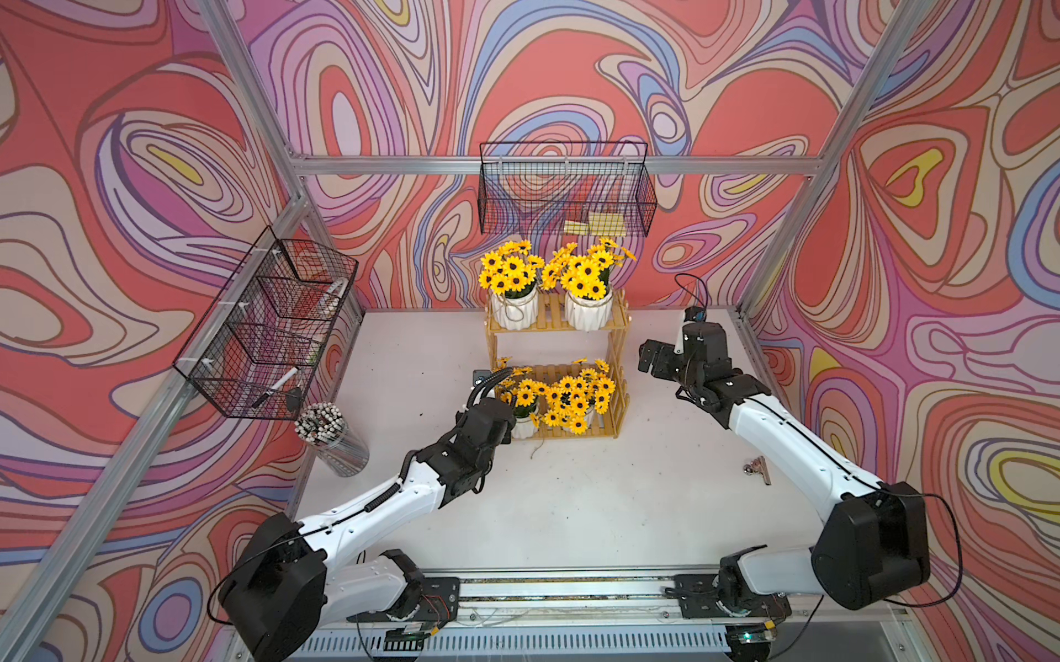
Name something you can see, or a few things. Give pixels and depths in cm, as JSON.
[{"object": "yellow sticky notes pad", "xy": [613, 224], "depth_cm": 84.7}, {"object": "clear cup of pencils", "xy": [322, 425], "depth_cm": 77.1}]
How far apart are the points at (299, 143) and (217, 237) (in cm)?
30.5
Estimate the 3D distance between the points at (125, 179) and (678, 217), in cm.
105.9
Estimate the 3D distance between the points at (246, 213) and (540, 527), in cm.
85.6
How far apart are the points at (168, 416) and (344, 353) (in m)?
0.59
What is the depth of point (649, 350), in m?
0.78
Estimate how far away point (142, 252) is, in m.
0.58
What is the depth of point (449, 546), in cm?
85.5
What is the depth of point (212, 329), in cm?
67.9
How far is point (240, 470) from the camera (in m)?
0.77
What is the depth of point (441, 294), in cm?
122.0
